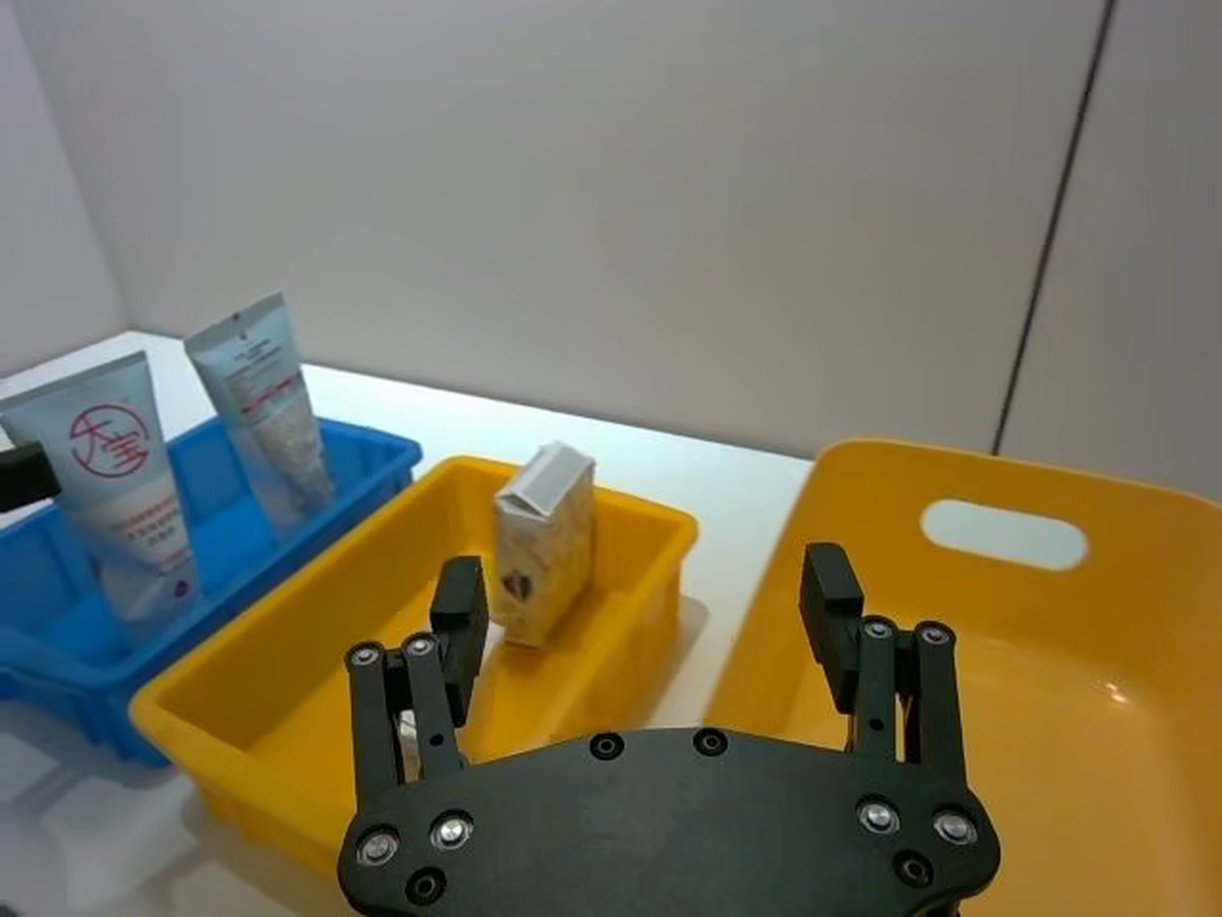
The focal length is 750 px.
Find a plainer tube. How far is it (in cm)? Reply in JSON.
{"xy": [266, 400], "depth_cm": 45.4}
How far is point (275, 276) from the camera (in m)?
0.758
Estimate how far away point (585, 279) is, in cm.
62.3
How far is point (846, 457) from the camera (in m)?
0.412
